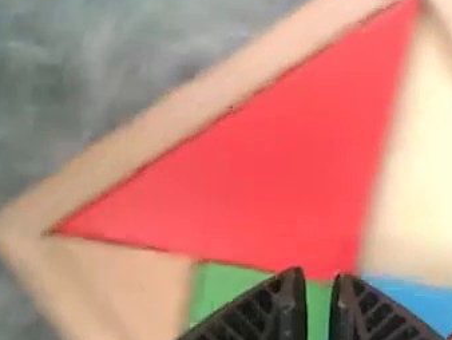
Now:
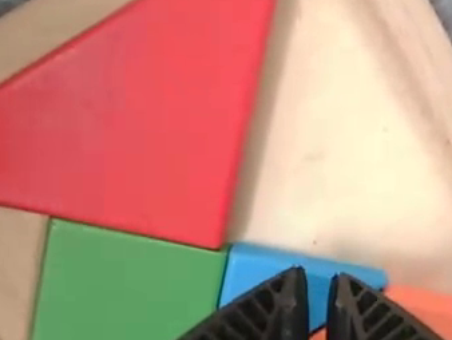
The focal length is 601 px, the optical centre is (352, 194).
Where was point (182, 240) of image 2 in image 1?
hidden
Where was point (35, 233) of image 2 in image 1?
[184, 273]
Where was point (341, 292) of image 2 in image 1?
on the gripper
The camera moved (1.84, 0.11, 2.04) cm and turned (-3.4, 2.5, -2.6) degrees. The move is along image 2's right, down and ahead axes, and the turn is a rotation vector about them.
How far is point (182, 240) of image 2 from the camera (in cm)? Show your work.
Same point in image 1: hidden, so can't triangulate
Estimated depth ≈ 12.5 cm
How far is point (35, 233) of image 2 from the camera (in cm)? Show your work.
Same point in image 1: (184, 273)
Lens distortion: small
Without the rotation = (184, 273) rotated by (3.4, -2.5, 2.6) degrees = (154, 229)
Disparity in x = 154 − 35 = 119 px
Pixels from centre = 154 − 352 = -198 px
Depth = (focal length × move right − pixels from centre × move ahead) ÷ disparity = (601 × 1.84 − (-198) × 2.04) ÷ 119 = (1105.84 − (-403.92)) ÷ 119 = 1509.76 ÷ 119 = 12.7 cm
